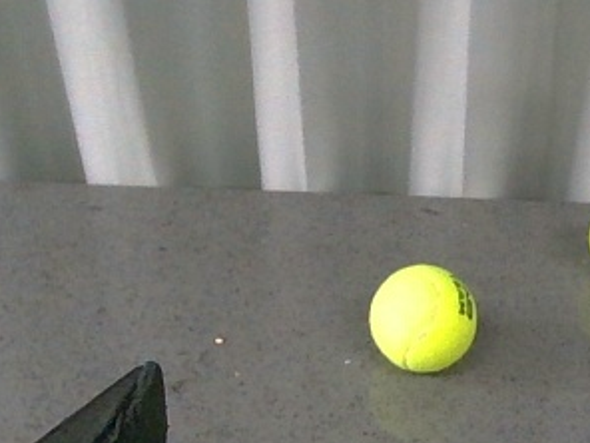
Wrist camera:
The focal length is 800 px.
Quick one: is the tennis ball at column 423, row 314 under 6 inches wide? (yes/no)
Yes.
